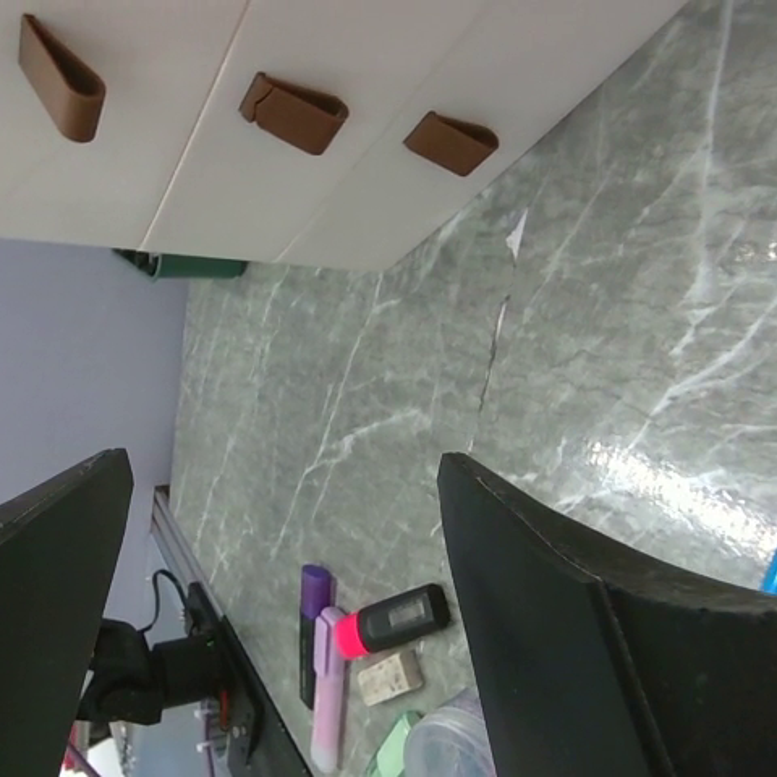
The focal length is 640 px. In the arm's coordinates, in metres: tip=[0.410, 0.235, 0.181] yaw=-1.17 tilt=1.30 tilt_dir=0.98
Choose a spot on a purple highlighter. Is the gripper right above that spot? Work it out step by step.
Purple highlighter: at (318, 583)
Going straight down, the gripper lands at: (711, 451)
Error right in the image ~ -0.269 m
Error up in the image ~ -0.101 m
Image right, in the arm's axes = (cos(yaw), sin(yaw)) = (cos(-1.17), sin(-1.17)) = (0.390, -0.921)
Image up, in the arm's axes = (-sin(yaw), cos(yaw)) = (0.921, 0.390)
Move = error right * image right + error up * image up = -0.269 * (0.390, -0.921) + (-0.101) * (0.921, 0.390) = (-0.198, 0.208) m
New position = tip + move = (0.410, 0.235) + (-0.198, 0.208) = (0.212, 0.443) m
Distance to move = sqrt((-0.198)**2 + 0.208**2) = 0.287 m
Lined up (within 0.02 m)? 0.287 >= 0.02, so no
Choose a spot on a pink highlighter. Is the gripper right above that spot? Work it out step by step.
Pink highlighter: at (326, 748)
Going straight down, the gripper lands at: (711, 451)
Error right in the image ~ -0.268 m
Error up in the image ~ -0.217 m
Image right, in the arm's axes = (cos(yaw), sin(yaw)) = (cos(-1.17), sin(-1.17)) = (0.390, -0.921)
Image up, in the arm's axes = (-sin(yaw), cos(yaw)) = (0.921, 0.390)
Move = error right * image right + error up * image up = -0.268 * (0.390, -0.921) + (-0.217) * (0.921, 0.390) = (-0.304, 0.162) m
New position = tip + move = (0.410, 0.235) + (-0.304, 0.162) = (0.106, 0.397) m
Distance to move = sqrt((-0.304)**2 + 0.162**2) = 0.344 m
Lined up (within 0.02 m)? 0.344 >= 0.02, so no
